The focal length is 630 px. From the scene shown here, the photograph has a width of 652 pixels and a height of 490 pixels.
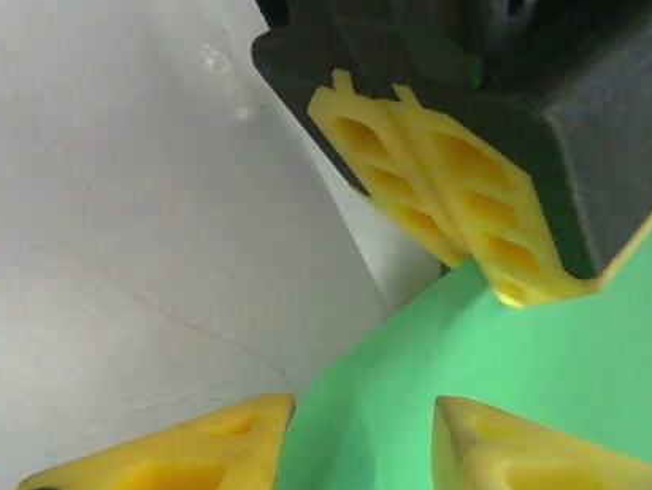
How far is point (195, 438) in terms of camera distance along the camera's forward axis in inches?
3.09

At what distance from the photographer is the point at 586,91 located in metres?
0.064

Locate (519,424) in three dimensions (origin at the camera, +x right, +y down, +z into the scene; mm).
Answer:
(25, 23, 82)

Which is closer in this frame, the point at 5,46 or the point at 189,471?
the point at 189,471

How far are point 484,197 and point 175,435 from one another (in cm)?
5.1

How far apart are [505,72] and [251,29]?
0.106 meters

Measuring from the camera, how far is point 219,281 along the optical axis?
131mm

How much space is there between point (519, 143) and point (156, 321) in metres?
0.081

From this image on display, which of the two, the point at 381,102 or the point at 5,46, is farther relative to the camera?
the point at 5,46

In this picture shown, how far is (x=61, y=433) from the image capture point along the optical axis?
11.0 cm

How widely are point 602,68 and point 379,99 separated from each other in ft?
0.090

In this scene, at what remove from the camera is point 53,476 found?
0.231ft

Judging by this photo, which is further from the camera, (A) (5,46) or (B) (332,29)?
(A) (5,46)

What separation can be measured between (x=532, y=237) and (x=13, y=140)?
9.9cm

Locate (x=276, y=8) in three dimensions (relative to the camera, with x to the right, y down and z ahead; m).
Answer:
(-0.007, -0.033, 0.085)

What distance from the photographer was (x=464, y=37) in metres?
0.059

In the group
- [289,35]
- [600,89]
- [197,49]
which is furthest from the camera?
[197,49]

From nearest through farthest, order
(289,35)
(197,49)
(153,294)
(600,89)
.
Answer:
(600,89)
(289,35)
(153,294)
(197,49)

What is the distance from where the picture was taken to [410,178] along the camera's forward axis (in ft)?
0.315

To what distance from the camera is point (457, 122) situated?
0.072 m

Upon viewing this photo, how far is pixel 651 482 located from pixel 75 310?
0.317ft

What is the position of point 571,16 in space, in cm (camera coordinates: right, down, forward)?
(2.9, -2.7, 6.9)

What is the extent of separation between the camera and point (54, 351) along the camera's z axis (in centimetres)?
11.4
